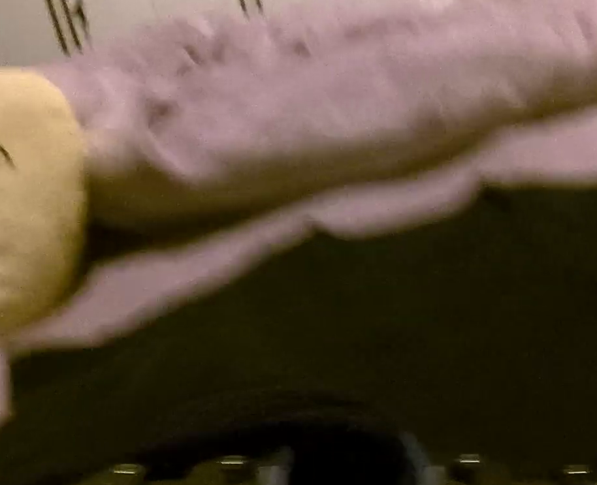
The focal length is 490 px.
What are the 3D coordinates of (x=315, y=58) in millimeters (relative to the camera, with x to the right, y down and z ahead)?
(15, -210, 528)

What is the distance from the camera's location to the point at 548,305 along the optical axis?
0.255 m

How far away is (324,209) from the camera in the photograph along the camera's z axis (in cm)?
44.2

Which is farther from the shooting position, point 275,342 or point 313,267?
point 313,267

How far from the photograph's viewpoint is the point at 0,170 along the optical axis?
407mm

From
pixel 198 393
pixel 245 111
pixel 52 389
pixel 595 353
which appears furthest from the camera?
pixel 245 111

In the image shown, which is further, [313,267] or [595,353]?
[313,267]

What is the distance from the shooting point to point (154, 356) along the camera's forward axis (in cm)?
29.6

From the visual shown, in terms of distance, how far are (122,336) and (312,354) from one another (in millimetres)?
146

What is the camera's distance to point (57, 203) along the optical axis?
412 millimetres

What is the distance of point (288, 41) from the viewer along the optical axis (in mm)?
781

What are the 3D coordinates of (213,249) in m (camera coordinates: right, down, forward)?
(-0.075, 0.005, 0.432)

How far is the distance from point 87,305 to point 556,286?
381 millimetres

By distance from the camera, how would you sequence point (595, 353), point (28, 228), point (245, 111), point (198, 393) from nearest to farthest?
1. point (595, 353)
2. point (198, 393)
3. point (28, 228)
4. point (245, 111)

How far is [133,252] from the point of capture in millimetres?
478

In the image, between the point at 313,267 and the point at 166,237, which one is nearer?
the point at 313,267

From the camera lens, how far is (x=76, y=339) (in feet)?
1.226

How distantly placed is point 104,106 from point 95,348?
0.855 feet

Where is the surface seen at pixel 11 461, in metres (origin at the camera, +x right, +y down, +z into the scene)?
(-0.179, 0.123, 0.238)

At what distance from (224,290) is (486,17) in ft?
1.459

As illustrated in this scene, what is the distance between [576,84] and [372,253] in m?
0.353

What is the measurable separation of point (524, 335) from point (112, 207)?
387mm

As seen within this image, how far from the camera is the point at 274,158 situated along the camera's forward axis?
0.433m
